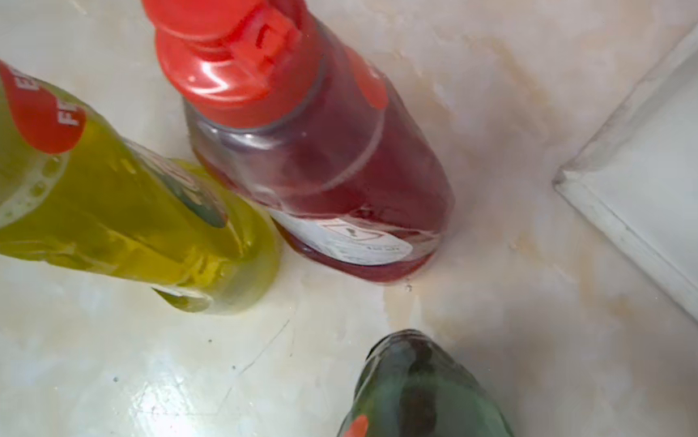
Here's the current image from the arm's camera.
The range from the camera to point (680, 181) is 21.1cm.
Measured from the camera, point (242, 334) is 29.2cm away.
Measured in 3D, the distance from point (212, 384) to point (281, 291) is 5.2cm.
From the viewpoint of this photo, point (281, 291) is 29.3cm away.
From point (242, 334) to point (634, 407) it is 19.8cm.
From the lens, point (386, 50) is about 31.5cm away.
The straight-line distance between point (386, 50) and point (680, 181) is 17.5cm.
